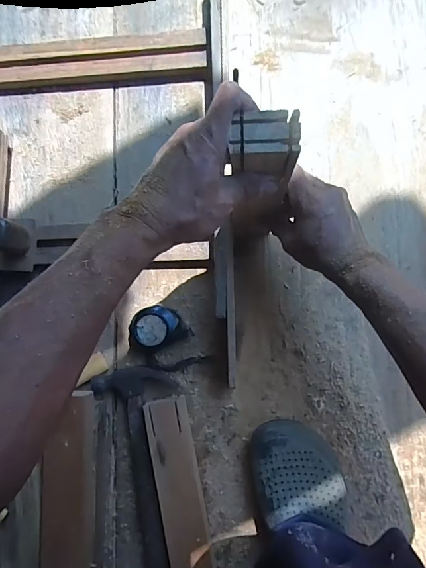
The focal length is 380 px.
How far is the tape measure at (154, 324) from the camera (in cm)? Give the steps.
Endpoints: (129, 325), (177, 325)
Real span ≈ 6.4 cm
Span in the image = 177 − 129 = 48 px
Distance = focal length × real span / span in the image = 380 × 6.4 / 48 = 50.7 cm
